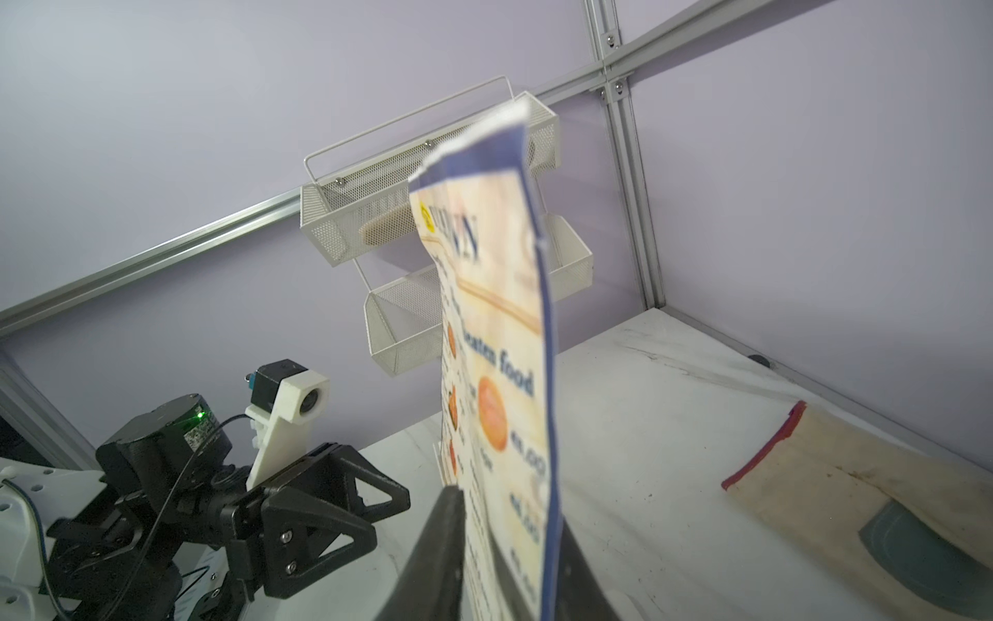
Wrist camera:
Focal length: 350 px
> How far do I need to slide sideways to line up with the menu? Reply in plain English.
It comes to 0.2 cm left.
> Is the menu higher or lower than the gripper's aim point in the wrist camera, and by what distance? Reply in plain English.
Go 7.0 cm up.
> Depth to the menu, please. Reply in plain English.
6.4 cm or so.
